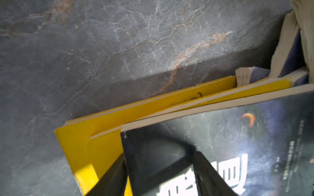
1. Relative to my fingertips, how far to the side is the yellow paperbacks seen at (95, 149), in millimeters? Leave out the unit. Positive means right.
-54
